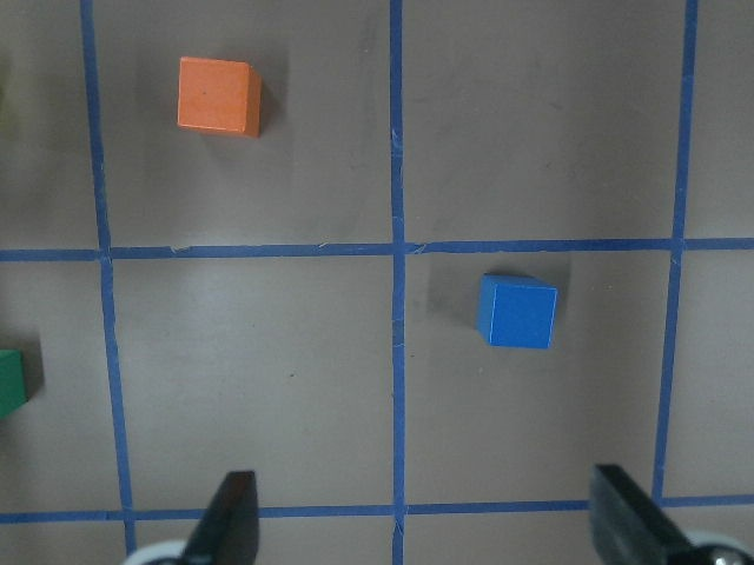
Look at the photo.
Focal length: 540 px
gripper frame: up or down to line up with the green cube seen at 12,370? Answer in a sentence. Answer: In the end effector's frame, pointing straight at the green cube seen at 12,370 requires the gripper to move down.
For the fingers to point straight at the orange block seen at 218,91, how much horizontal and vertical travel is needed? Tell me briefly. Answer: Approximately 128 millimetres to the left and 173 millimetres up.
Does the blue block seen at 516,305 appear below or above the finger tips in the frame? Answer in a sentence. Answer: In the frame, the blue block seen at 516,305 is above the finger tips.
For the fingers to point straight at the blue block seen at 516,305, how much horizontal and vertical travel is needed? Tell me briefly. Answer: Approximately 93 millimetres to the right and 16 millimetres up.
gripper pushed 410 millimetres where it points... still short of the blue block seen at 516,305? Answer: no
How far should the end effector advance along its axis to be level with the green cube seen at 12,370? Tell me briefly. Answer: Approx. 294 millimetres.
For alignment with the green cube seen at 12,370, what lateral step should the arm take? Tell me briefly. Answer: 322 millimetres to the left, more or less.
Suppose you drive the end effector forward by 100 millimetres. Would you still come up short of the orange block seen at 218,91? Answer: yes
